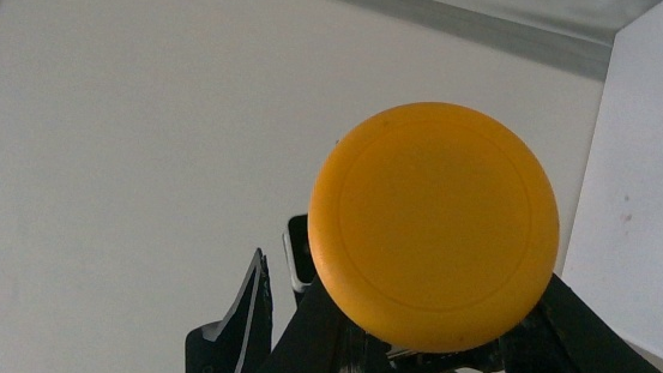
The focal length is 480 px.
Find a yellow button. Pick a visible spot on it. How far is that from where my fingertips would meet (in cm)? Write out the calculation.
Where the fingertips would meet: pixel (403, 233), depth ≈ 10.0 cm
Yellow button: pixel (434, 222), depth ≈ 6.9 cm
Forward = object depth − fingertip depth = 6.9 − 10.0 = -3.1 cm
Right of the fingertips ≈ 0.2 cm
Down from the fingertips ≈ -0.9 cm
Total distance = √(forward² + right² + down²) = √((-3.1)² + 0.2² + (-0.9)²) = 3.2 cm
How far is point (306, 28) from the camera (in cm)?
83.2
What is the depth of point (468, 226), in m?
0.069
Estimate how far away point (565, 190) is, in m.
0.796
